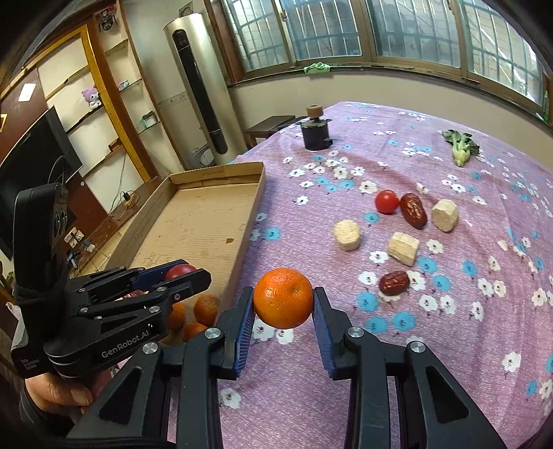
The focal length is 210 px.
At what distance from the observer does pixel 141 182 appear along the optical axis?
1.74 metres

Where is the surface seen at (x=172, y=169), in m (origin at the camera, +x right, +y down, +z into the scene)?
(-1.124, -0.712, 1.903)

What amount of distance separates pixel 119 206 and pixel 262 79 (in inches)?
69.25

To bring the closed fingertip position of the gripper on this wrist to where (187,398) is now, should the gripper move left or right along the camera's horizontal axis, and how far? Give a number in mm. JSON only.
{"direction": "left", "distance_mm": 29}

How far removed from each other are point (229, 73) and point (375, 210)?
213.7cm

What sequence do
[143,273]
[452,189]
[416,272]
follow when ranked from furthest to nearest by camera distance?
[452,189], [416,272], [143,273]

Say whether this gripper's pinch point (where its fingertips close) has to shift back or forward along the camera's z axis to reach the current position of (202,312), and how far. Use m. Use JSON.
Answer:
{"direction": "forward", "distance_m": 0.054}

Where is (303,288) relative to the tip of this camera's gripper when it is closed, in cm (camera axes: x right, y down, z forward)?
(1.0, -1.0, -2.0)

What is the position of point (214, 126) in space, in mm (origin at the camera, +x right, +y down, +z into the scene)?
(-614, -1024, 1687)

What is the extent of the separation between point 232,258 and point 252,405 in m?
0.17

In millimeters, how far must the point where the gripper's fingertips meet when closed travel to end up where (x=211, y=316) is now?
93

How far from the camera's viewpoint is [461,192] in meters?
0.24

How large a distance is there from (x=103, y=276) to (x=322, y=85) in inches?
62.92

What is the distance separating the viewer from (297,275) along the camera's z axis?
113 mm

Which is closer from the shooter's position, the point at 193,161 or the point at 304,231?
the point at 304,231

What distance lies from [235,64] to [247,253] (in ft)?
7.09

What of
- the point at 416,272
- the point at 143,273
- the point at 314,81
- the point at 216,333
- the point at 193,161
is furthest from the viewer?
the point at 193,161

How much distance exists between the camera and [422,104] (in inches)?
33.78

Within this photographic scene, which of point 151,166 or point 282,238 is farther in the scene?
point 151,166

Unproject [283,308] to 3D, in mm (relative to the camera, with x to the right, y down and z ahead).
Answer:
(1, 35, 102)

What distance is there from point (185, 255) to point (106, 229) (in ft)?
5.87

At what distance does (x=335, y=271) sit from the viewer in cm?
21.8

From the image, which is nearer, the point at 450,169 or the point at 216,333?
the point at 216,333

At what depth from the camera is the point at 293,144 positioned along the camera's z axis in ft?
1.46

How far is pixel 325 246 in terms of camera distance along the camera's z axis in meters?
0.24

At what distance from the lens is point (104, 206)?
59.57 inches

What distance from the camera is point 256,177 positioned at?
35.8 cm
